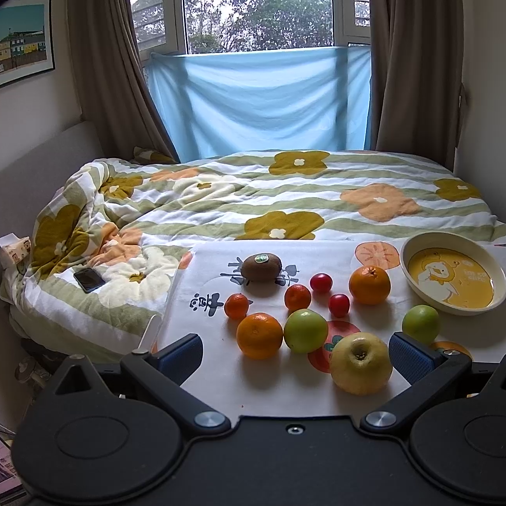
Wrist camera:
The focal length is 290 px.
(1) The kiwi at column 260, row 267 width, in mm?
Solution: Approximately 46 mm.
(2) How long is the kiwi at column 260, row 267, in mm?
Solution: Approximately 69 mm.
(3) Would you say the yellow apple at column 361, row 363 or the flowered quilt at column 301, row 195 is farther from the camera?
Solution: The flowered quilt.
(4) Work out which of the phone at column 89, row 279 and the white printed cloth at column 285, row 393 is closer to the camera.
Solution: The white printed cloth.
